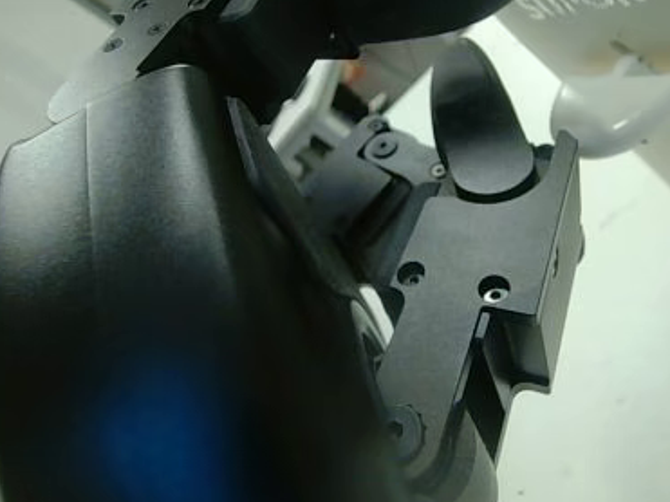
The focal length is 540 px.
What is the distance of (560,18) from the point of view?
0.114 meters

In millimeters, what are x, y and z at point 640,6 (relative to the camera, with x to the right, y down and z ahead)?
(57, -46, 92)

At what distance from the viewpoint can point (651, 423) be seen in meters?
0.208

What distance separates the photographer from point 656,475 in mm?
196

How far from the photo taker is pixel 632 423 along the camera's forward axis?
0.214m

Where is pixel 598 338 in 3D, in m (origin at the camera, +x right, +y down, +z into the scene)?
(0.127, 0.042, 0.249)

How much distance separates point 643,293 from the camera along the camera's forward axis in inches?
9.43

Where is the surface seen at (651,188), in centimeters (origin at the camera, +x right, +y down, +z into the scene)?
(16.7, -3.3, 26.6)

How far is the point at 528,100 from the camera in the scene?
1.394ft

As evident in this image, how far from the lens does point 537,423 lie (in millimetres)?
256

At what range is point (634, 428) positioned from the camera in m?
0.213

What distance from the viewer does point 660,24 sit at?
0.309 feet
